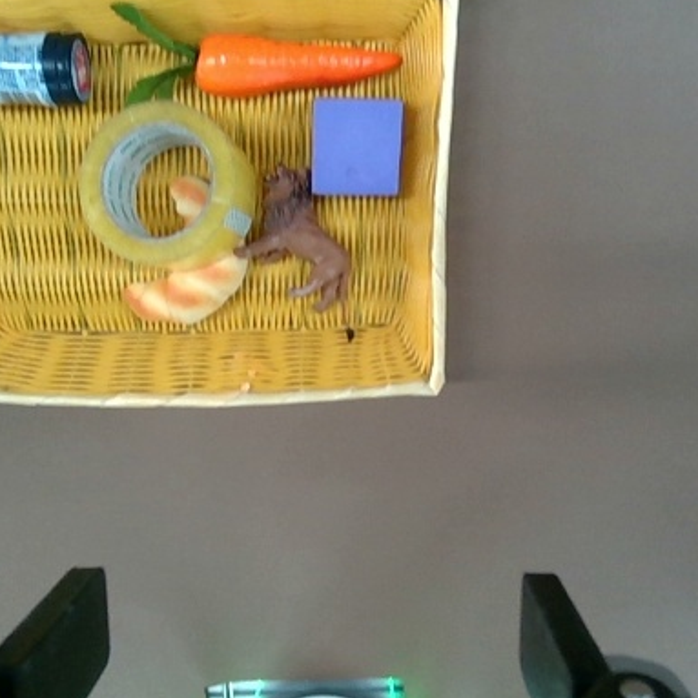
Which way, right or left in the camera's view, would the carrot at (x=236, y=66) move if kicked on the side turned toward the purple block at (x=356, y=130)?
=> left
If the robot pushed the purple block at (x=356, y=130) sideways toward the carrot at (x=236, y=66), would it push to the left or right, as seen by the camera?
=> left
